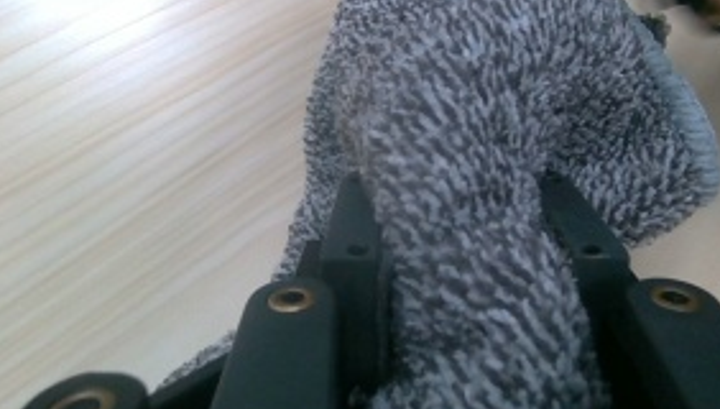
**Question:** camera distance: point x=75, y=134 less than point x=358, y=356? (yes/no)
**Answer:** no

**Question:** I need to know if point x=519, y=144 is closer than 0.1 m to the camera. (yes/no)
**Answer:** yes

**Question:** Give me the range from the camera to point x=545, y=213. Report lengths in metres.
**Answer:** 0.083 m

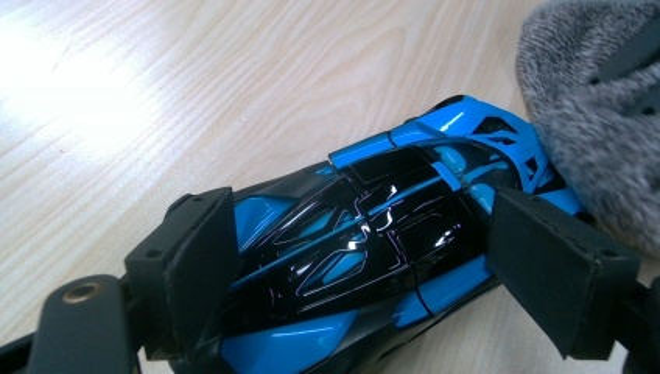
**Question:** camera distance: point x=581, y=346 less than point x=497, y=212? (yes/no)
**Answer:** yes

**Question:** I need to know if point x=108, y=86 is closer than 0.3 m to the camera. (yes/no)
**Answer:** yes

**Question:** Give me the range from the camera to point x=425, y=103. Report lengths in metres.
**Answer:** 0.173 m

